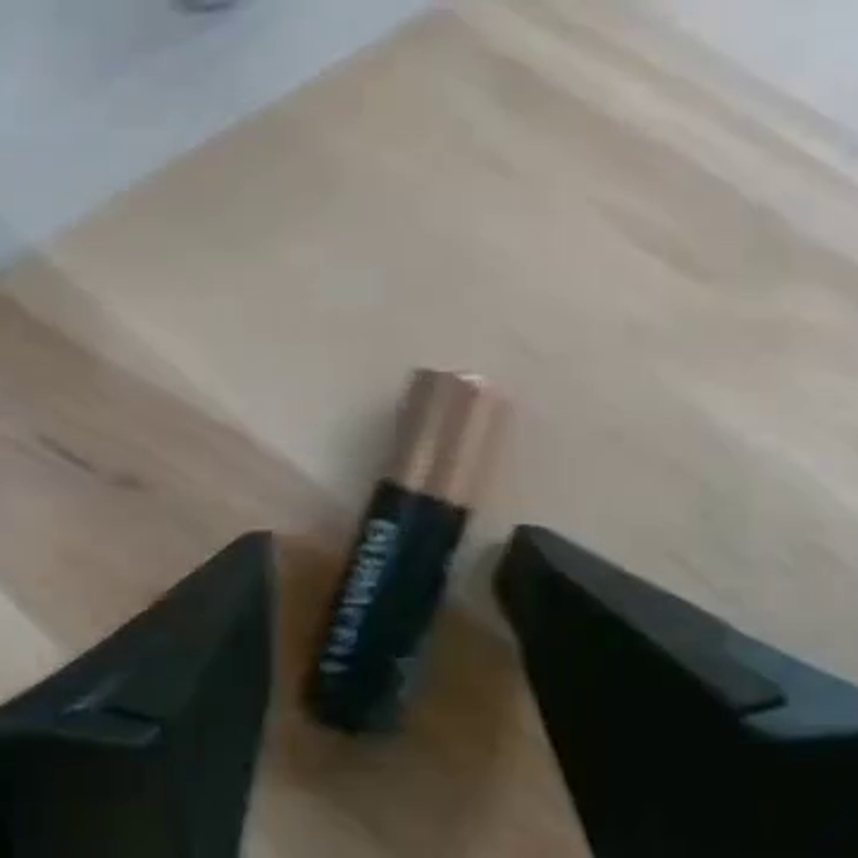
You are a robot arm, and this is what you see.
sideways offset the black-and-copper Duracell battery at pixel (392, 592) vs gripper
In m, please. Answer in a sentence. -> To line the gripper up with the black-and-copper Duracell battery at pixel (392, 592), it needs to move 0.003 metres to the left.
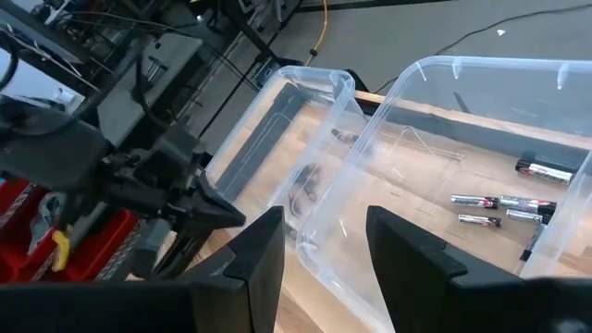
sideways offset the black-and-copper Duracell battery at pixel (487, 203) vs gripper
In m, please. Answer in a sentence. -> To line the gripper up with the black-and-copper Duracell battery at pixel (487, 203), it needs to move 0.207 metres to the right.
